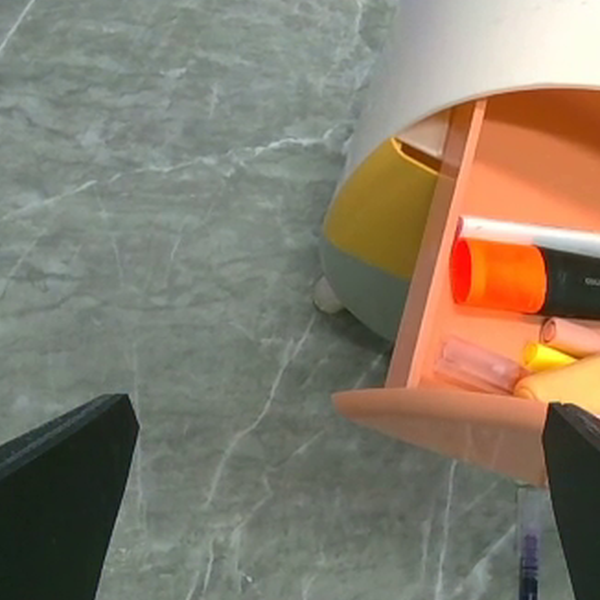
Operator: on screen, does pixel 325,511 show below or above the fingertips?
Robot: Below
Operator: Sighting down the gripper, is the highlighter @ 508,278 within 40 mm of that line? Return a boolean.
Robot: False
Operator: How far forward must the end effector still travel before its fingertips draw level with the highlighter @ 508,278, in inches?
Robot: 4.1 in
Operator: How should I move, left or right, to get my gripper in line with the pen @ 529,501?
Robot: Right
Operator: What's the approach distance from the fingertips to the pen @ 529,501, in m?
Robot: 0.130 m
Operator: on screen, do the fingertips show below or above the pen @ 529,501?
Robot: Above
